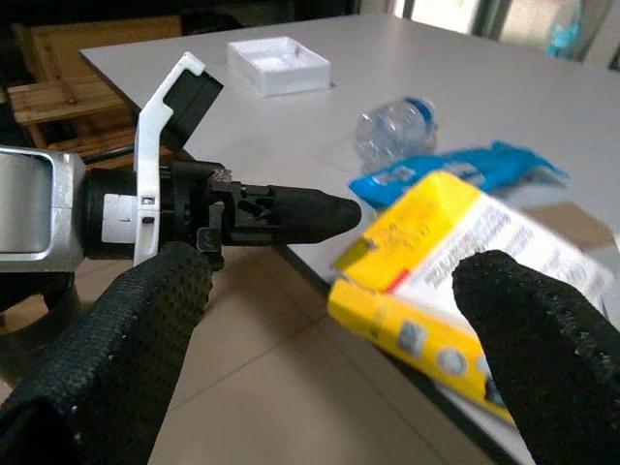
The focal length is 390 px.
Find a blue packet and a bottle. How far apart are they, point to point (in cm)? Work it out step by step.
Blue packet: at (494, 167), depth ≈ 32.3 cm
Bottle: at (394, 131), depth ≈ 33.8 cm
Gap in the image plane ≈ 8.8 cm
Depth gap = 33.8 − 32.3 = 1.5 cm
Straight-line distance = √(gap in the image plane² + depth gap²) = √(8.8² + 1.5²) = 8.9 cm
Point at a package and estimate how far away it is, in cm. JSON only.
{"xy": [394, 297], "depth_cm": 21.0}
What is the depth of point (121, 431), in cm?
6.1
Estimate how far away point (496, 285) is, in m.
0.082
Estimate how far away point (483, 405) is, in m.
0.183
